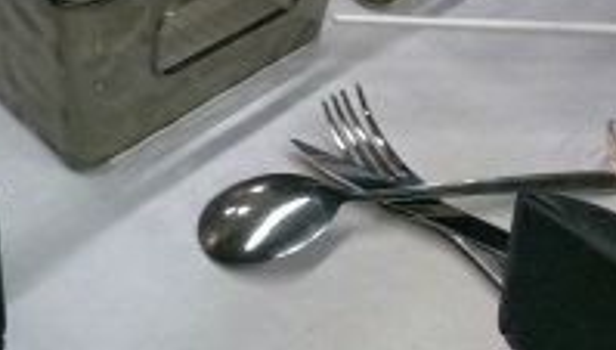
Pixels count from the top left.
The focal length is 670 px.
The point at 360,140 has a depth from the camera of 28.6 centimeters.
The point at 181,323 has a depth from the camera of 21.6 centimeters.
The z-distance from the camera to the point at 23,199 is 23.4 centimeters.
